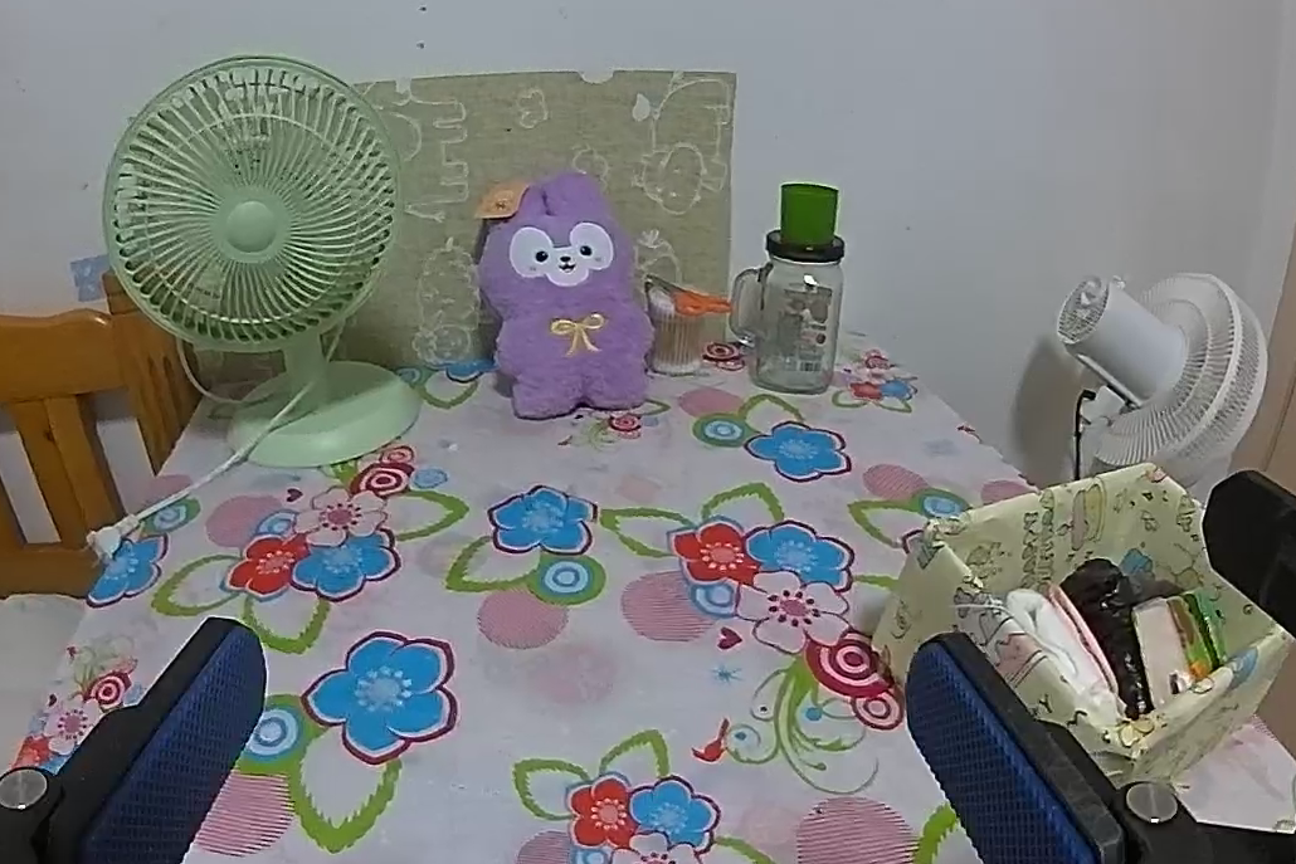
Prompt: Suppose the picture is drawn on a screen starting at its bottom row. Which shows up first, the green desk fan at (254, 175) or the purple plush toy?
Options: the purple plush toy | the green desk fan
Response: the purple plush toy

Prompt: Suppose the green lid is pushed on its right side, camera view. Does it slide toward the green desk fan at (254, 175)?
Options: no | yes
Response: yes

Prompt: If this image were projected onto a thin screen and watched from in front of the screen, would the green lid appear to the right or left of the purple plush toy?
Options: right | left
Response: right

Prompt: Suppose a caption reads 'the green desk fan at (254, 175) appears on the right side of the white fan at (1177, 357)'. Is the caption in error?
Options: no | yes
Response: yes

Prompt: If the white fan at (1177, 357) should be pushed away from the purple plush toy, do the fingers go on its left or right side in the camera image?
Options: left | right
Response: left

